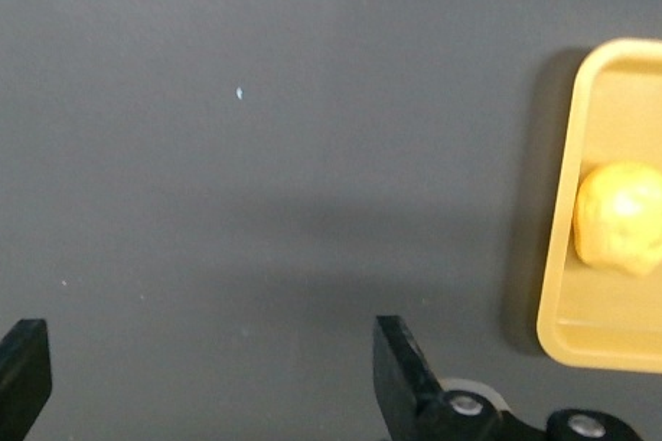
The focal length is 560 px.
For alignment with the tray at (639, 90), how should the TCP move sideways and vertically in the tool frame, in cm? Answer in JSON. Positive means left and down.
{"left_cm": -32.7, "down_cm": -8.0}

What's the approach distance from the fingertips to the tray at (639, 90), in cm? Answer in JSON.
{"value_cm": 29.4}

